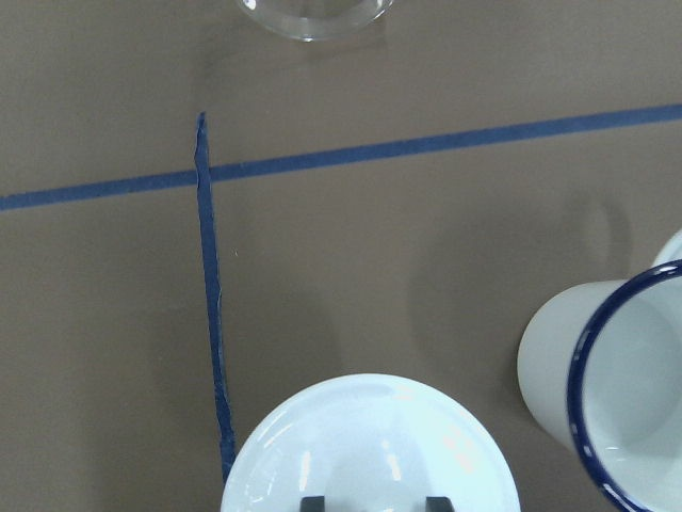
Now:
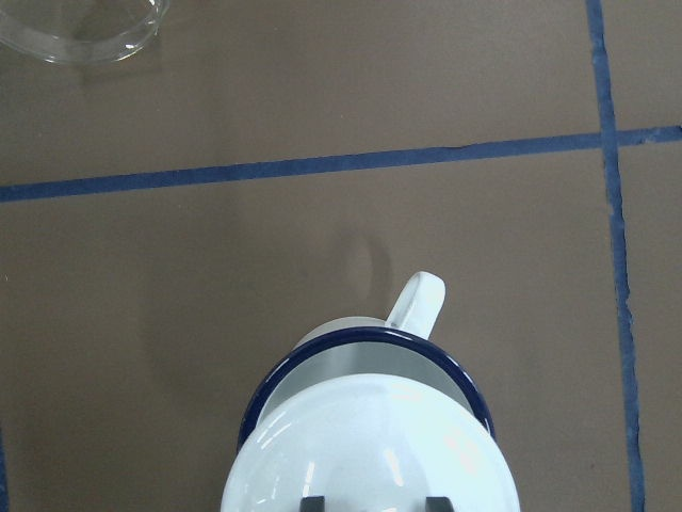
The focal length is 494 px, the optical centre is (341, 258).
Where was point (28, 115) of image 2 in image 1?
[253, 93]
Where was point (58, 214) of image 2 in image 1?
[284, 188]
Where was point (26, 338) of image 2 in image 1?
[253, 312]
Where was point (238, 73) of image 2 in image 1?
[461, 42]
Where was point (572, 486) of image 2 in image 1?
out of view
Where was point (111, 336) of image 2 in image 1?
[339, 308]
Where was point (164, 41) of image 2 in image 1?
[386, 15]
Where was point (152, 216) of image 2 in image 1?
[379, 186]
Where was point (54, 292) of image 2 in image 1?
[281, 265]
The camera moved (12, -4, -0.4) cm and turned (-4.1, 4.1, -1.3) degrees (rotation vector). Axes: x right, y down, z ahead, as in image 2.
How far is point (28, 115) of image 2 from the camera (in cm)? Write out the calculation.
In image 1: (253, 93)
Lens distortion: small
Corrected for the turn = (253, 93) rotated by (4.1, -4.1, 1.3) degrees = (217, 47)
Shift in x = 217 - 28 = 189 px
Pixels from centre = 217 - 341 = -124 px
Depth = (focal length * move right - pixels from centre * move ahead) / shift = (494 * 12 - (-124) * (-0.4)) / 189 = (5928 - 49.6) / 189 = 5878.4 / 189 = 31.1 cm
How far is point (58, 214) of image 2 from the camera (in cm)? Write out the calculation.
In image 1: (284, 188)
Lens distortion: small
Corrected for the turn = (284, 188) rotated by (4.1, -4.1, 1.3) degrees = (249, 149)
Shift in x = 249 - 58 = 191 px
Pixels from centre = 249 - 341 = -92 px
Depth = (focal length * move right - pixels from centre * move ahead) / shift = (494 * 12 - (-92) * (-0.4)) / 191 = (5928 - 36.8) / 191 = 5891.2 / 191 = 30.8 cm
